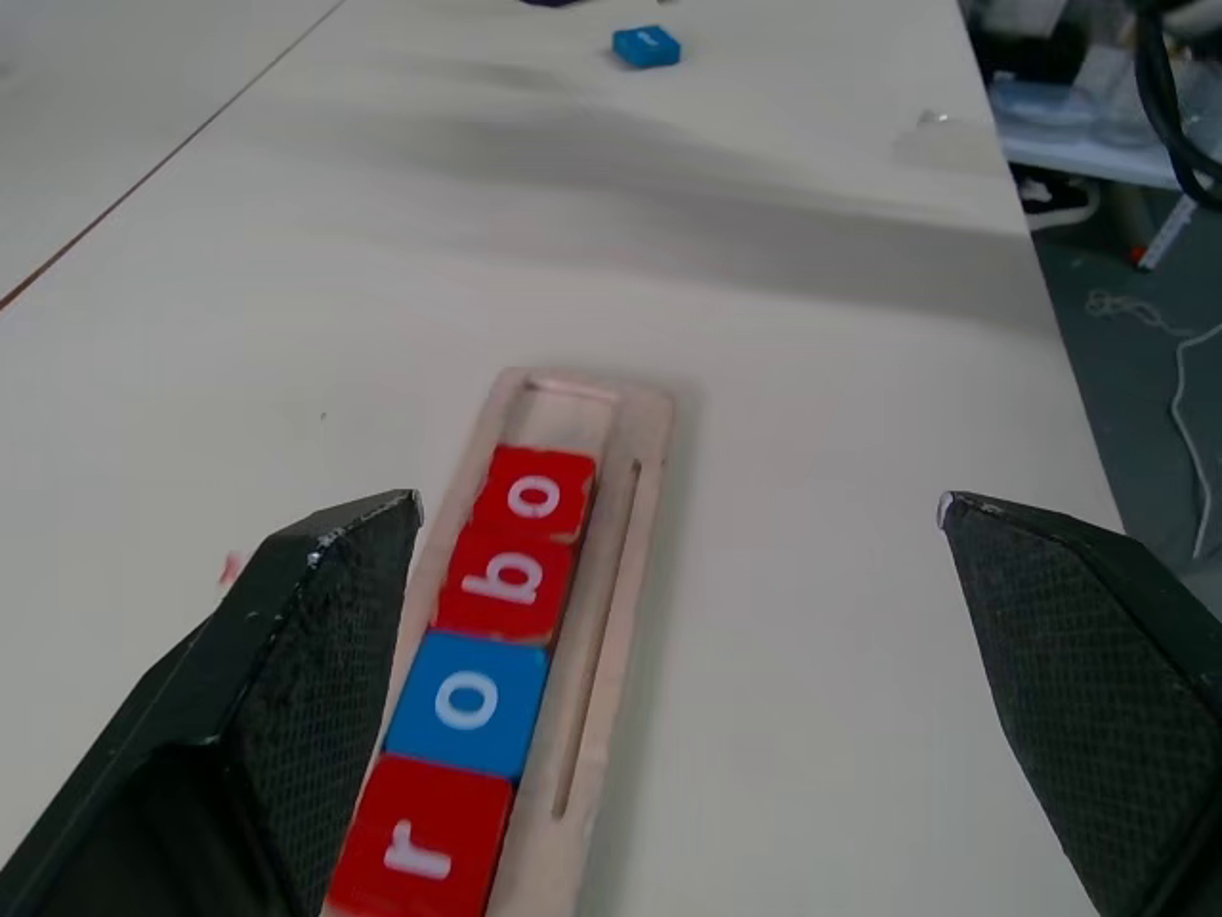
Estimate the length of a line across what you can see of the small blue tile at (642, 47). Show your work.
Physical size ~ 3.5 cm
Endpoints: (611, 51), (678, 43)
Apparent size = sqrt((678 - 611)**2 + (51 - 43)**2) = 67 px
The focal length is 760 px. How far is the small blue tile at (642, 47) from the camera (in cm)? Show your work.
Distance from the camera = focal length * physical size / apparent size = 760 * 3.5 / 67 = 39.7 cm
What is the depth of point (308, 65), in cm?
36.0
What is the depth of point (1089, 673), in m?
0.071
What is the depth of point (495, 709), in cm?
17.0
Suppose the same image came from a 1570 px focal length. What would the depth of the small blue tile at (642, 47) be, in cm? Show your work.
Distance from the camera = focal length * physical size / apparent size = 1570 * 3.5 / 67 = 82.0 cm
